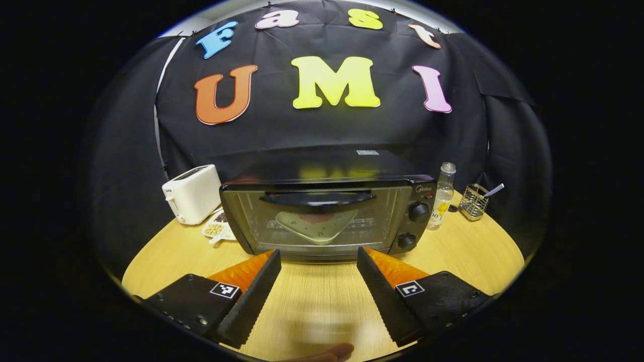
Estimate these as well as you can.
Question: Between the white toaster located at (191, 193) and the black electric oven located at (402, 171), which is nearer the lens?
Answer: the black electric oven

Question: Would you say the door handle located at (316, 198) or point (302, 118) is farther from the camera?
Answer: point (302, 118)

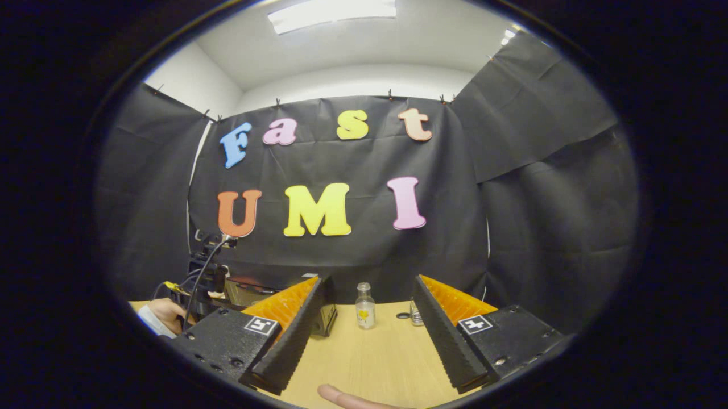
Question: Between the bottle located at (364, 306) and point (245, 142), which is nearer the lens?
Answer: the bottle located at (364, 306)

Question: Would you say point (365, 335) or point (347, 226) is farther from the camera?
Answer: point (347, 226)

